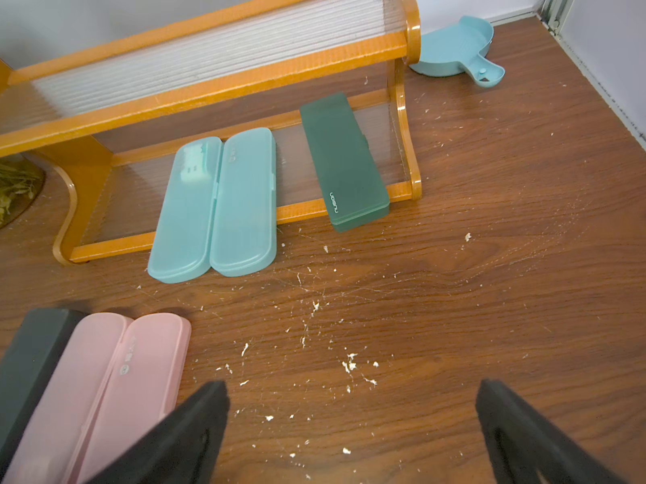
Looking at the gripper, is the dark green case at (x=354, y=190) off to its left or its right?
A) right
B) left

A) right

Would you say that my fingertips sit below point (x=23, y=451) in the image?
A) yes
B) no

B) no

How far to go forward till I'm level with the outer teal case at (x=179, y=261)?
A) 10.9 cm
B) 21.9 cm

B) 21.9 cm

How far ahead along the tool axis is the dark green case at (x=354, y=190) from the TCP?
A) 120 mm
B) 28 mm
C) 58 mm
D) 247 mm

D) 247 mm

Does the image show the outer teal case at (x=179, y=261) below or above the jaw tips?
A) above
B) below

A) above

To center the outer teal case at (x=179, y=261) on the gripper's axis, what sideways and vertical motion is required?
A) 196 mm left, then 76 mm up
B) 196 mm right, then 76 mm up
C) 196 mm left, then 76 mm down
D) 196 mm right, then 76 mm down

C) 196 mm left, then 76 mm down

